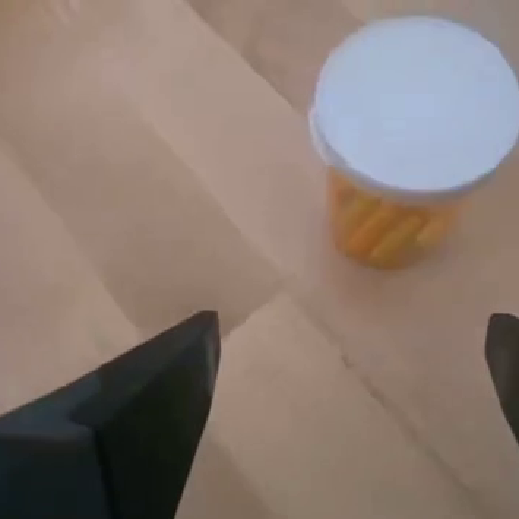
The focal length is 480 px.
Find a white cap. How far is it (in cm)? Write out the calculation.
Pixel: (417, 111)
Edges: (317, 83), (518, 131)
Apparent span = sqrt((518 - 317)**2 + (131 - 83)**2) = 207 px
Physical span ~ 4.4 cm
Depth = focal length * physical span / apparent span = 480 * 4.4 / 207 = 10.2 cm
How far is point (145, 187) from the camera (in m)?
0.17
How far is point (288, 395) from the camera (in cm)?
15.0
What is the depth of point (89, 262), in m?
0.17
